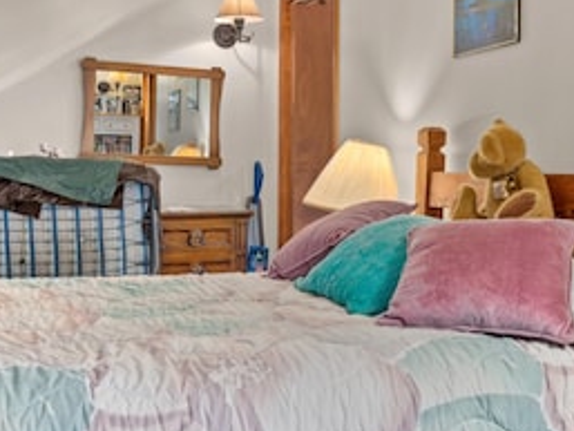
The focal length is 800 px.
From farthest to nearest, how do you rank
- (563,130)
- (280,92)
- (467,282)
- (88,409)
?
1. (280,92)
2. (563,130)
3. (467,282)
4. (88,409)

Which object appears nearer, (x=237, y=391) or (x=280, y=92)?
(x=237, y=391)

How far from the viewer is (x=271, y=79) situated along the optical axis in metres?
5.00

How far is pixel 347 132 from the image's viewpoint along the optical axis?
13.0 ft

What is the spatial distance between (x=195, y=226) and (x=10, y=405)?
2.88 metres

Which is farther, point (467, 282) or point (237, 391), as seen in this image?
point (467, 282)

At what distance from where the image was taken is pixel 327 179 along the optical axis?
3479 millimetres

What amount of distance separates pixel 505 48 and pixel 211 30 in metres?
2.57

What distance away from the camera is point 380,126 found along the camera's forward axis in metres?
3.66

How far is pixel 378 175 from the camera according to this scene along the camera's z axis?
134 inches

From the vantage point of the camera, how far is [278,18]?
491 centimetres

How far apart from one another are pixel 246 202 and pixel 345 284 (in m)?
2.94

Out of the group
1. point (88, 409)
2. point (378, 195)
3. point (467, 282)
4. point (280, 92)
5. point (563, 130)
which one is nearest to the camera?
point (88, 409)

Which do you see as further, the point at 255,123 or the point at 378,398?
the point at 255,123

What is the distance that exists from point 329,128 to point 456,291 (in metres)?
2.55

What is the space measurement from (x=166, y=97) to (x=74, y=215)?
142 cm

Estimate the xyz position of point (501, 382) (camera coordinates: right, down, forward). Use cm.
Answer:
(41, 32, 153)

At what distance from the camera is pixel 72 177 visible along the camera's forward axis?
12.1 feet

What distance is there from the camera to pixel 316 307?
2114mm

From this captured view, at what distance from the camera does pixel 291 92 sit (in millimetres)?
4739

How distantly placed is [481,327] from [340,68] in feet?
8.41

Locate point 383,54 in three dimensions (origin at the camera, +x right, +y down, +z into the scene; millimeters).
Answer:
(426, -715, 3625)

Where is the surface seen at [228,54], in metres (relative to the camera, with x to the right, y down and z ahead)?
(-0.37, -1.00, 5.02)
